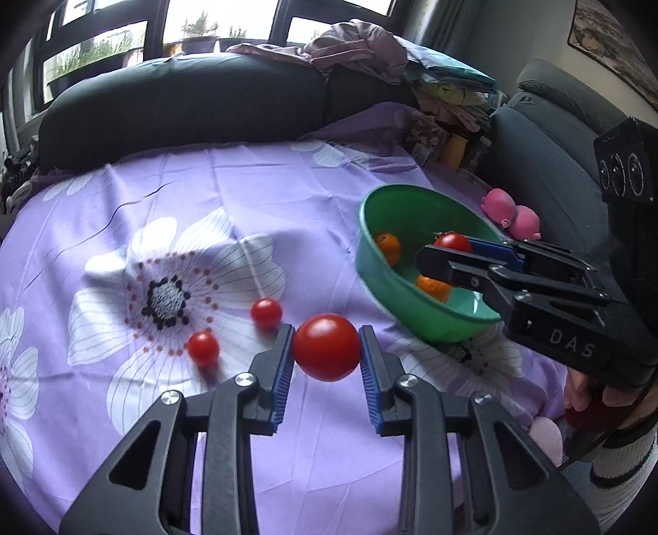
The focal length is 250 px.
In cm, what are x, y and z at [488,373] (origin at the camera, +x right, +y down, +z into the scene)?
(17.2, 11.3, 21.8)

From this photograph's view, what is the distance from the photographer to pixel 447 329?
199mm

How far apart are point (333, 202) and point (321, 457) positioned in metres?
0.31

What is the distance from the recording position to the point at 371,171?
0.47 meters

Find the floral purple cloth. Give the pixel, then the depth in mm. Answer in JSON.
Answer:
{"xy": [255, 197], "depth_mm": 338}

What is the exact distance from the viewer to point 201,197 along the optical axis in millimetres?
306

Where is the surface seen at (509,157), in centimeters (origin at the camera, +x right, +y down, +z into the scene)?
(56.8, -35.3, 59.4)

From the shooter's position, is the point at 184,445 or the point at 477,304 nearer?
the point at 184,445

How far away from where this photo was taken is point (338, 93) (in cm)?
52.0

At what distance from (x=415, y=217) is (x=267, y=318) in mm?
241

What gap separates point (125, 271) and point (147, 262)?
26 millimetres

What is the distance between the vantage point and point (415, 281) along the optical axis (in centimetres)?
29.7

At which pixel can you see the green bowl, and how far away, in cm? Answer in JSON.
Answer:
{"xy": [415, 205], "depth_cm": 32.4}

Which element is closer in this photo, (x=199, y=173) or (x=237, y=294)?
(x=237, y=294)

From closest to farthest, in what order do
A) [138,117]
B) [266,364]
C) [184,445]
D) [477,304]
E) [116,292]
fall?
1. [184,445]
2. [266,364]
3. [116,292]
4. [477,304]
5. [138,117]

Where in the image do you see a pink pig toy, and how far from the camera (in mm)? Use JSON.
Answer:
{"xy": [512, 213], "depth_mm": 492}

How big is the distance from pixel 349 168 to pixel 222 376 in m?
0.40

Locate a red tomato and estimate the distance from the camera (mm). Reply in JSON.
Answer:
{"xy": [327, 348], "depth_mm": 99}

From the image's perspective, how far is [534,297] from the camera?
72 millimetres

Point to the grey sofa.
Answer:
[547, 164]

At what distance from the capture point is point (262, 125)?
19.13 inches

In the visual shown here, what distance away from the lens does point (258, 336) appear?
0.698ft
